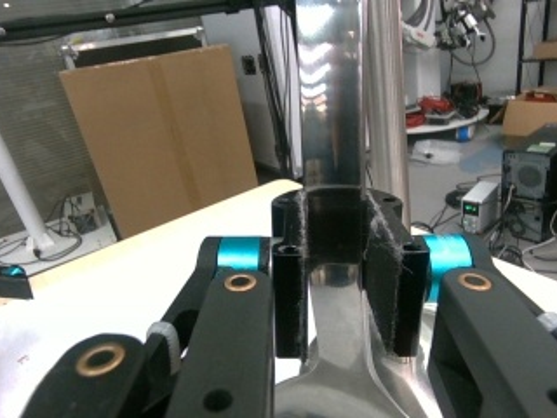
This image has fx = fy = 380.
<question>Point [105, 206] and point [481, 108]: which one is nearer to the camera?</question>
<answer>point [105, 206]</answer>
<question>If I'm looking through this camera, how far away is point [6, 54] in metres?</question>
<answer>around 1.92 meters</answer>
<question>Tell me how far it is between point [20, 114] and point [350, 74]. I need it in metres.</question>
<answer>around 2.40 meters</answer>
